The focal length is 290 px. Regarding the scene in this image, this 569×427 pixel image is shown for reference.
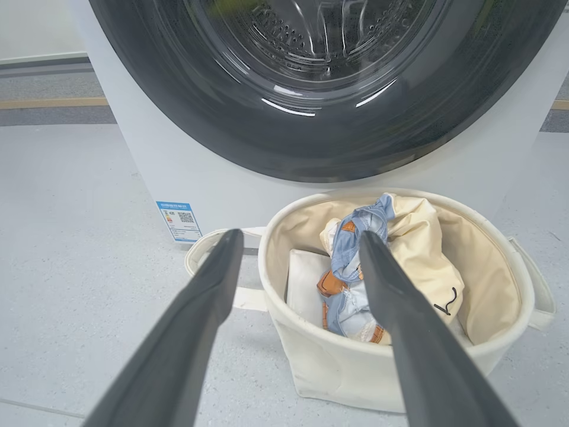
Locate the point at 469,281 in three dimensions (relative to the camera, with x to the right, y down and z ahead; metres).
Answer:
(0.248, 0.093, 0.369)

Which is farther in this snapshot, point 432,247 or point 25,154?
point 25,154

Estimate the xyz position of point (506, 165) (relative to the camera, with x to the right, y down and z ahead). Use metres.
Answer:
(0.323, -0.069, 0.390)

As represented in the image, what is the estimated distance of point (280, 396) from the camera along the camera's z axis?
17.12 inches

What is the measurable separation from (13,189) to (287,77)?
1.064 meters

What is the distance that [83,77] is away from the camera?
134.4 centimetres

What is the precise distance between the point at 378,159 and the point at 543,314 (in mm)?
255

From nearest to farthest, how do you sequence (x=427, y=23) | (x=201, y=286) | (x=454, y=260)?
1. (x=201, y=286)
2. (x=427, y=23)
3. (x=454, y=260)

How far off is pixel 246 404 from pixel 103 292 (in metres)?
0.388

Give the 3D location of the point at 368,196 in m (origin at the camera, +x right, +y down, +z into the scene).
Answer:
(0.133, -0.025, 0.450)

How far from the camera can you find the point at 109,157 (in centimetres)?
107.5

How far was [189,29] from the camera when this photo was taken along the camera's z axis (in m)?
0.355

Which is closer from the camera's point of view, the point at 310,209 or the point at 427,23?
the point at 427,23

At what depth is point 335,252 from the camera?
0.376m

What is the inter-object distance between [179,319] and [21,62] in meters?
1.949

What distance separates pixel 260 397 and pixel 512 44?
0.546 metres

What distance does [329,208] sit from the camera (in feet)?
1.496

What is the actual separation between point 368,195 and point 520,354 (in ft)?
1.190

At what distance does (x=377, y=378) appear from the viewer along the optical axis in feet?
1.025

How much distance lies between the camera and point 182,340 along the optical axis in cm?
7.0

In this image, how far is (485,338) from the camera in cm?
31.5

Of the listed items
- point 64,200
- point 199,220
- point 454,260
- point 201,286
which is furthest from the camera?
point 64,200

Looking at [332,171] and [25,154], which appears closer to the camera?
[332,171]
